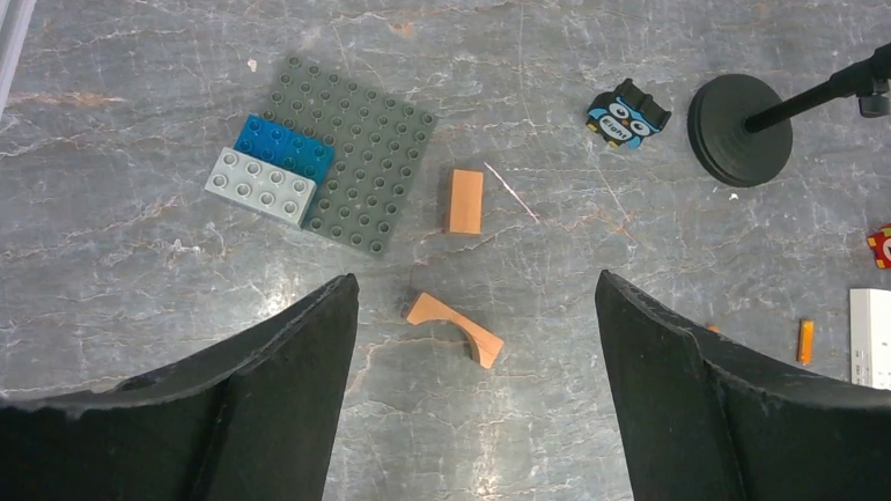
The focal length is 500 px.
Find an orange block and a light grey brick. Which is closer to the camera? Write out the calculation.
Orange block: at (464, 201), depth ≈ 39.4 cm
Light grey brick: at (260, 186), depth ≈ 33.6 cm
Depths: 33.6 < 39.4
Closer: light grey brick
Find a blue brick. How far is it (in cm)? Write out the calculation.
Location: (285, 148)
Opposite edges: (242, 129), (329, 168)
Span in pixels = sqrt((329 - 242)^2 + (168 - 129)^2) = 95 px
True span ≈ 6.5 cm
Depth = focal length * true span / span in pixels = 500 * 6.5 / 95 = 34.2 cm
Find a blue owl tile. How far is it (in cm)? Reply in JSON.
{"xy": [627, 113], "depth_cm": 40.7}
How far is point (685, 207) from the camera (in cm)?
47.6
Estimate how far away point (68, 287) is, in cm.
33.9
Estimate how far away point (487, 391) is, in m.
0.405
